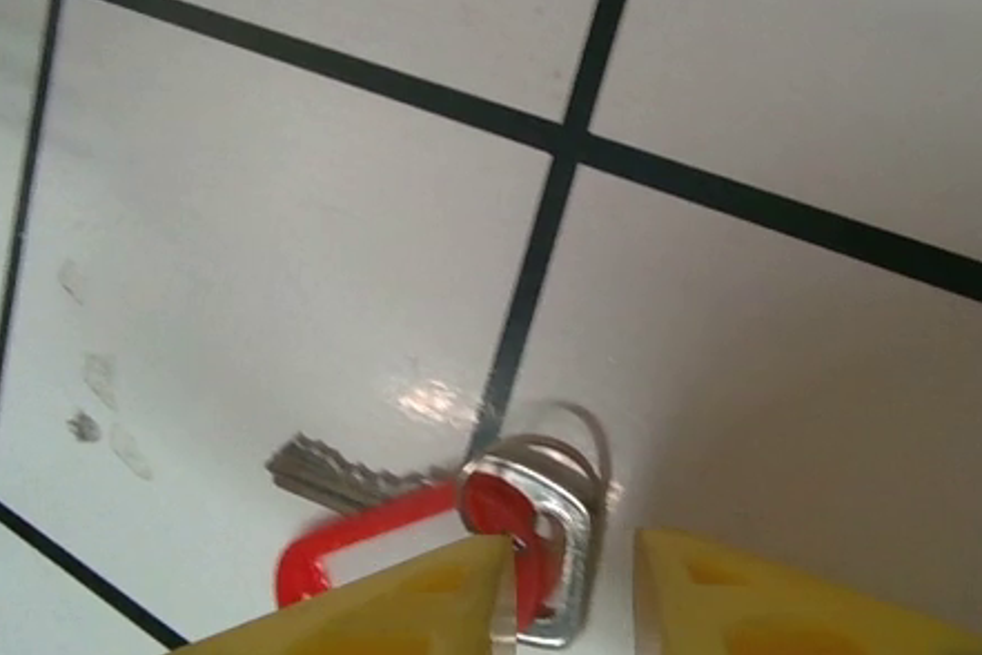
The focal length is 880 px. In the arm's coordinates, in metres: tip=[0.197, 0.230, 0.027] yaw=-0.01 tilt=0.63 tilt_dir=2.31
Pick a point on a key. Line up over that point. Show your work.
Key: pixel (560, 495)
Going straight down, the gripper lands at: (632, 531)
Error right in the image ≈ -0.008 m
Error up in the image ≈ 0.005 m
Image right, in the arm's axes = (cos(yaw), sin(yaw)) = (cos(-0.01), sin(-0.01)) = (1.000, -0.010)
Image up, in the arm's axes = (-sin(yaw), cos(yaw)) = (0.010, 1.000)
Move = error right * image right + error up * image up = -0.008 * (1.000, -0.010) + 0.005 * (0.010, 1.000) = (-0.008, 0.005) m
New position = tip + move = (0.197, 0.230) + (-0.008, 0.005) = (0.189, 0.235) m
Length of the move = sqrt((-0.008)^2 + 0.005^2) = 0.009 m
Lined up already (within 0.02 m)? 0.009 < 0.02, so yes
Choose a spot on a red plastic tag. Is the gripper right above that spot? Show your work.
Red plastic tag: pixel (335, 540)
Going straight down, the gripper lands at: (632, 531)
Error right in the image ≈ -0.045 m
Error up in the image ≈ -0.006 m
Image right, in the arm's axes = (cos(yaw), sin(yaw)) = (cos(-0.01), sin(-0.01)) = (1.000, -0.010)
Image up, in the arm's axes = (-sin(yaw), cos(yaw)) = (0.010, 1.000)
Move = error right * image right + error up * image up = -0.045 * (1.000, -0.010) + (-0.006) * (0.010, 1.000) = (-0.045, -0.006) m
New position = tip + move = (0.197, 0.230) + (-0.045, -0.006) = (0.152, 0.224) m
Length of the move = sqrt((-0.045)^2 + (-0.006)^2) = 0.045 m
Lined up (within 0.02 m)? 0.045 >= 0.02, so no
